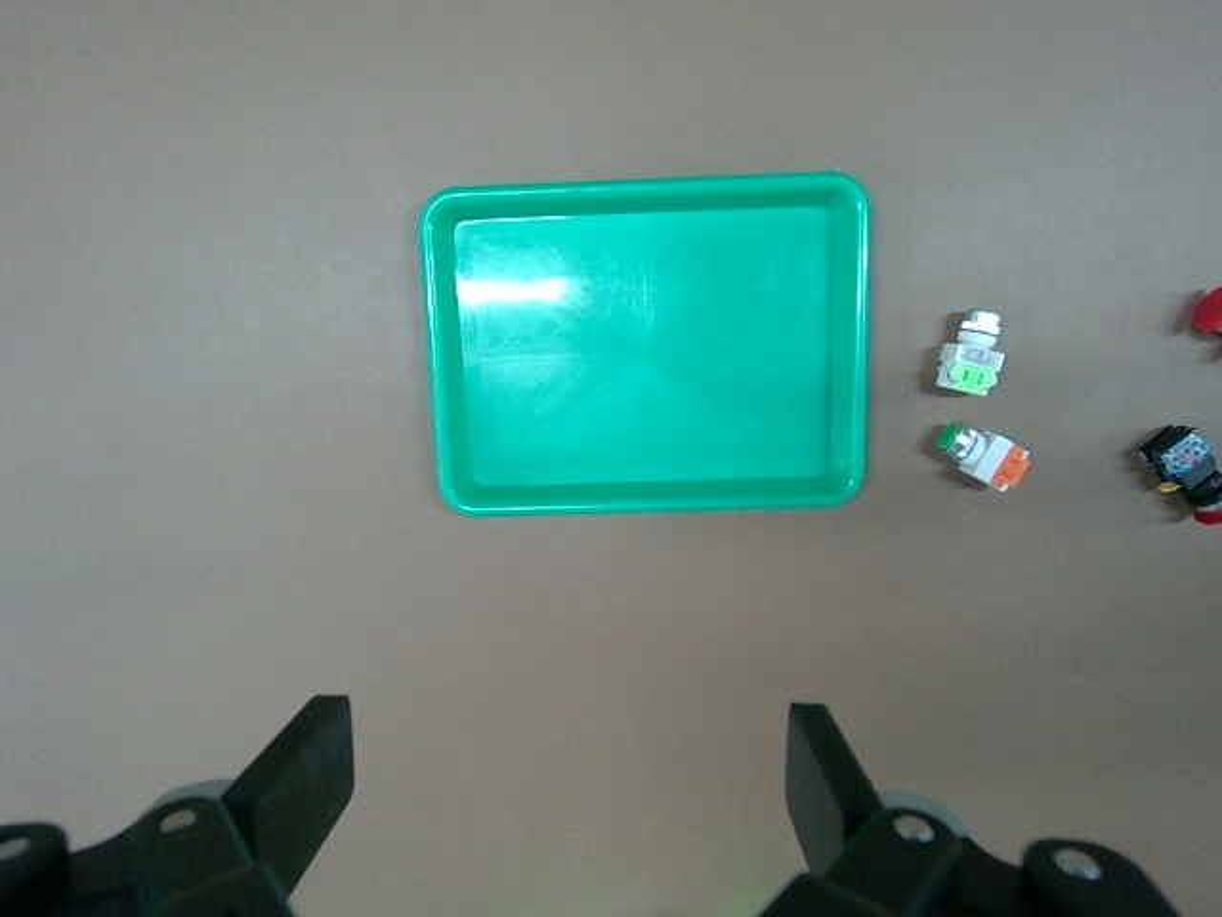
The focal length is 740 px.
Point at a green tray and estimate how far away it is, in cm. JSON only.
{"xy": [646, 344], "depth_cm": 59.1}
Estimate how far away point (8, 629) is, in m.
0.65
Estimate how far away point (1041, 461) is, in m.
0.60
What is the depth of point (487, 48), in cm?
55.5
